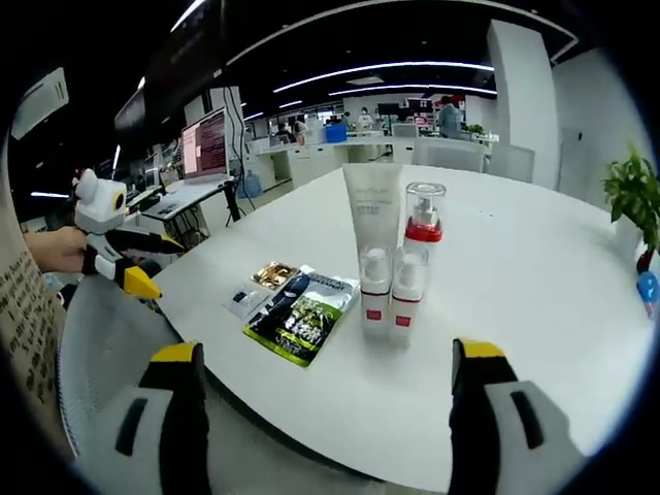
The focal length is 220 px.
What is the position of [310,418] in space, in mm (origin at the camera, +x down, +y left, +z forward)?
(167, 16, 162)

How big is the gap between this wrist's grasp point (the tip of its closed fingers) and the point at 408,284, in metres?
0.078

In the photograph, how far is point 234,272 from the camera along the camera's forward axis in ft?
1.317

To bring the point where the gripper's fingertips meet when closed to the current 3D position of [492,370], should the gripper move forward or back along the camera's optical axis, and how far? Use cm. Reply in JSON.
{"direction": "back", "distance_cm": 7.1}

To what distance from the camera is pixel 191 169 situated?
0.681m

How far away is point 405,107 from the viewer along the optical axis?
3.789m

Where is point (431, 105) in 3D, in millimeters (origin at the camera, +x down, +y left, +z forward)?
(-2987, -2193, 3485)

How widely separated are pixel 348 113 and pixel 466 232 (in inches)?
215.05

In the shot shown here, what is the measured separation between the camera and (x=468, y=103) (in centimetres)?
352.9

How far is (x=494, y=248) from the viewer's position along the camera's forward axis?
341 mm

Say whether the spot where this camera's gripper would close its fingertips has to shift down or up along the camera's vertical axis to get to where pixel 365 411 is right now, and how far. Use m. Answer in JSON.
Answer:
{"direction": "down", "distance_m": 0.103}

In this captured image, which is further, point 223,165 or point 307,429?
point 223,165

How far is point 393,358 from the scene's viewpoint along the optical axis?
0.690ft

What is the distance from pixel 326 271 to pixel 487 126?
5518mm

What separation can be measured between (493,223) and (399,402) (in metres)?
0.474

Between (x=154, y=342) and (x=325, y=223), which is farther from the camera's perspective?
(x=325, y=223)

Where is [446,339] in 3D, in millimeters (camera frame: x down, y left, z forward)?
(110, -140, 213)

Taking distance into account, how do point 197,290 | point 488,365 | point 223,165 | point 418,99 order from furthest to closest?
point 418,99 > point 223,165 > point 197,290 > point 488,365

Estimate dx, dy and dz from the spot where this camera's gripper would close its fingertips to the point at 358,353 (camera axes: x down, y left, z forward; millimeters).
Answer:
(65, -24, 97)

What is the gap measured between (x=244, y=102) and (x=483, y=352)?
5764 millimetres

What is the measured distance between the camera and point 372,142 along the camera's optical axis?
2304 millimetres

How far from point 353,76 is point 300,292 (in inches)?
218.43

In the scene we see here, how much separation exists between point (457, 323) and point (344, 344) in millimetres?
146

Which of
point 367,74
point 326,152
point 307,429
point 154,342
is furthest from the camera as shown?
point 367,74

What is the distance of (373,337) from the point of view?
0.235 meters

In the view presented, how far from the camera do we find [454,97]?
365.1 cm

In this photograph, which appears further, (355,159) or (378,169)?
(355,159)
